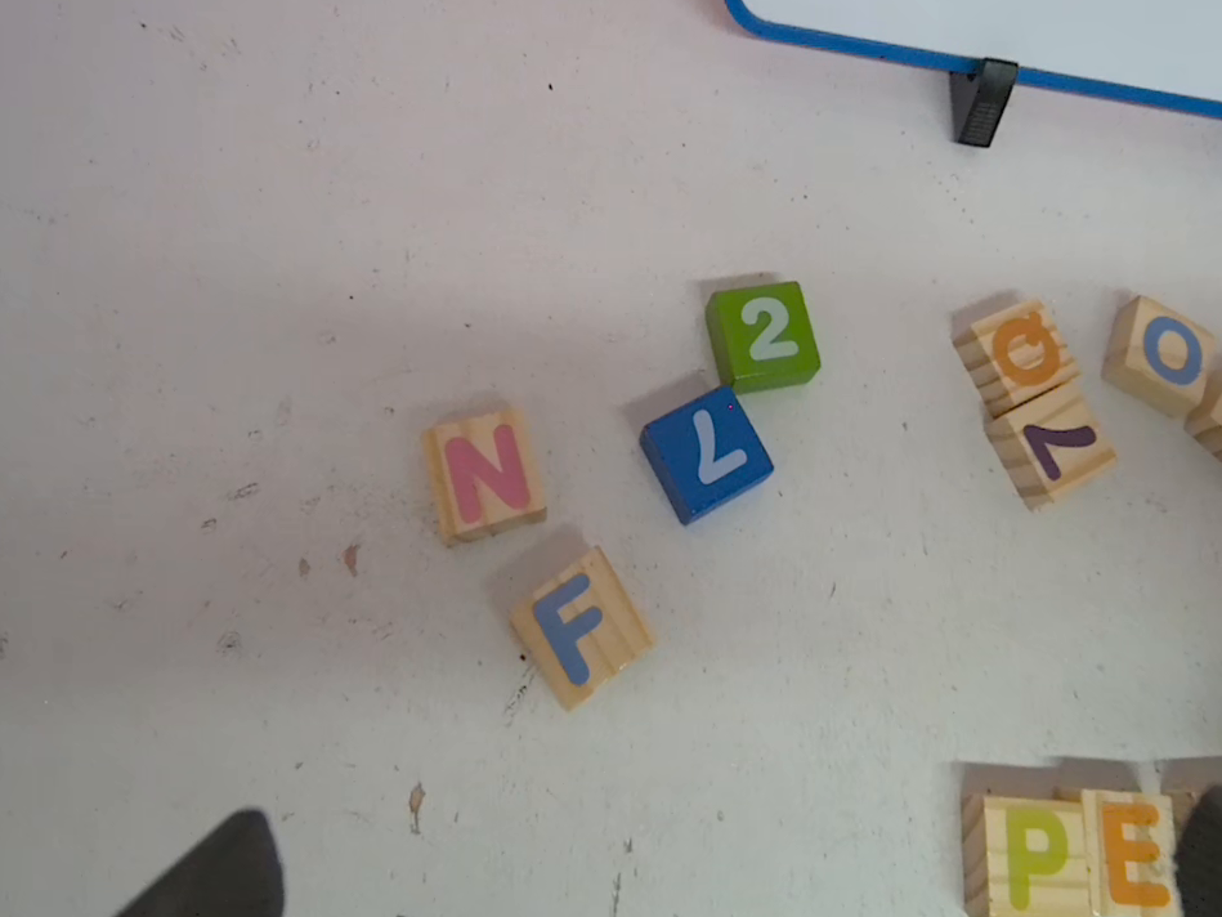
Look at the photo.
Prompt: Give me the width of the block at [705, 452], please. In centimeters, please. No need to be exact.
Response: 3cm

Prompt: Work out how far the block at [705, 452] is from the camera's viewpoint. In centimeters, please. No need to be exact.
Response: 25cm

